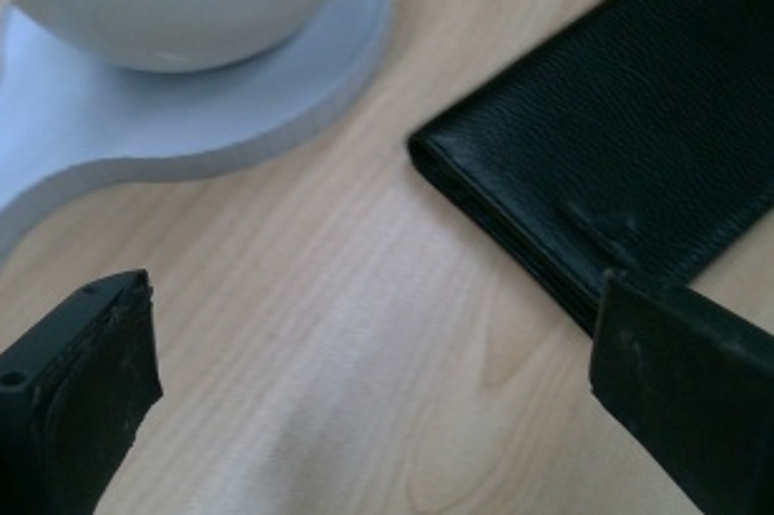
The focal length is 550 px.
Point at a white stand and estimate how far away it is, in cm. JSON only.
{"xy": [79, 126], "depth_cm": 20.4}
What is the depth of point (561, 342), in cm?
16.5
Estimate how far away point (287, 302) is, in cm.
18.1
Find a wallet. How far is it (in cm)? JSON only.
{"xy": [637, 139], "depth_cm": 17.8}
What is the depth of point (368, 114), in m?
0.21
